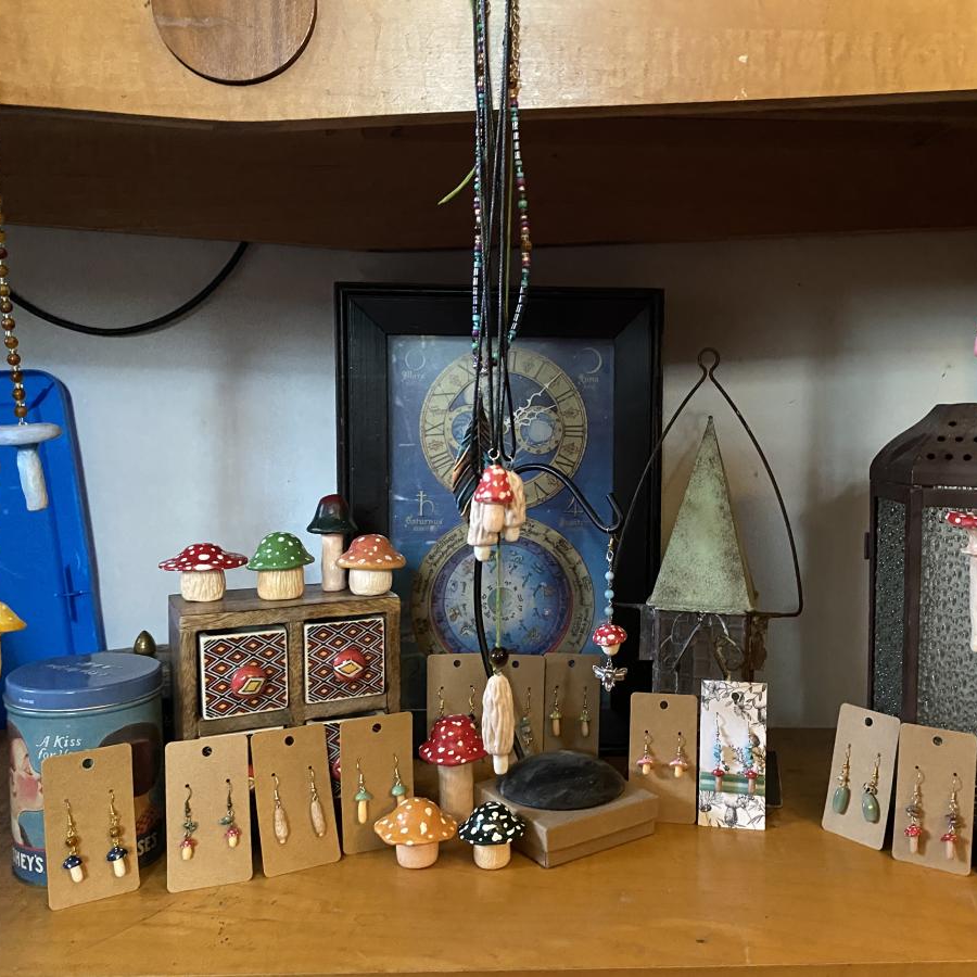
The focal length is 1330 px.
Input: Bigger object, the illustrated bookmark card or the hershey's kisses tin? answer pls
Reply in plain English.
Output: The hershey's kisses tin is bigger in reality.
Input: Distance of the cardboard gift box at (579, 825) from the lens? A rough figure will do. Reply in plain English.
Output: I'd estimate 83 cm.
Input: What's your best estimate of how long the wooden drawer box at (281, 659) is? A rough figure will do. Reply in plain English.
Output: I'd guess 15 cm.
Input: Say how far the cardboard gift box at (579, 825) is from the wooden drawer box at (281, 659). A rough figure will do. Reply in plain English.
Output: The distance is about 22 cm.
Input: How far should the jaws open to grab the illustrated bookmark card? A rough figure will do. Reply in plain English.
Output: About 4 cm.
